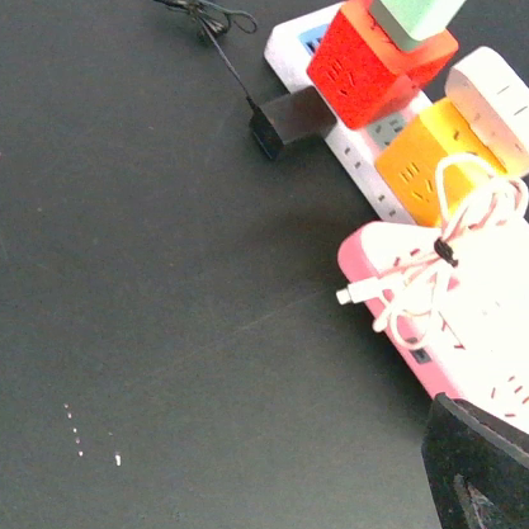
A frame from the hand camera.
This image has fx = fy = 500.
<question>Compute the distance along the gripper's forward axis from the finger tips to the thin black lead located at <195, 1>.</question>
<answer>0.361 m</answer>
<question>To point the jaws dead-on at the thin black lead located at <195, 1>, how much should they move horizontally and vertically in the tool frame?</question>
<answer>left 0.005 m and up 0.080 m</answer>
